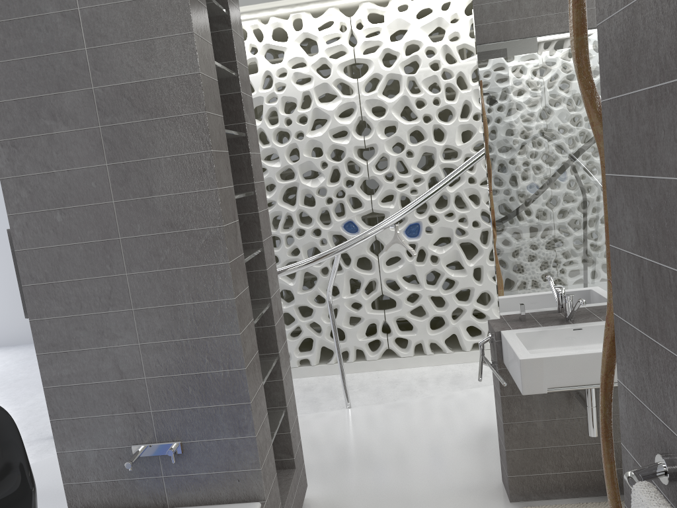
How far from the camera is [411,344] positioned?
5.16m

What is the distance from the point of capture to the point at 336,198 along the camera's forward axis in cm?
501

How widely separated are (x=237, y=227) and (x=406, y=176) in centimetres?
291

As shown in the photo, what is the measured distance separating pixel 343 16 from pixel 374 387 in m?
3.06

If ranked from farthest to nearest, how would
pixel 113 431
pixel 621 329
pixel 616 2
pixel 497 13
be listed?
pixel 497 13 > pixel 113 431 > pixel 621 329 > pixel 616 2

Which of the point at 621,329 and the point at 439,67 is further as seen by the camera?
the point at 439,67

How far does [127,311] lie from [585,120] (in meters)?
2.09

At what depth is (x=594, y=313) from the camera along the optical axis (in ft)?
9.00

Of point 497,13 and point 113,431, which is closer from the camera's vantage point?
point 113,431

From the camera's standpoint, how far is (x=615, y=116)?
101 centimetres

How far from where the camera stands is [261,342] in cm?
275

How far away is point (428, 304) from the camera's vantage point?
5.09m

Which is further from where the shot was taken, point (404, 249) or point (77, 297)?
point (404, 249)

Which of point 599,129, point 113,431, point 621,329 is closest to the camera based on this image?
point 621,329

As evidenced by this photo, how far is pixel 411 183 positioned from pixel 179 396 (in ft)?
10.5

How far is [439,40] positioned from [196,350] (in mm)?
3928

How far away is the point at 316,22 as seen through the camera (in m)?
4.81

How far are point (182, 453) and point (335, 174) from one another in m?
4.25

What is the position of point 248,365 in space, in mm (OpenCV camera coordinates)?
(-339, 419, 2203)

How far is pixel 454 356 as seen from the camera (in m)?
5.14

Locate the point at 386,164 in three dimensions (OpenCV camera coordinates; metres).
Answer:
(0.59, -1.09, 7.17)

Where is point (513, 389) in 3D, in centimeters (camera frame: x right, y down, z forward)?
(81, 62, 271)

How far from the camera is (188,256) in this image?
2.12 m
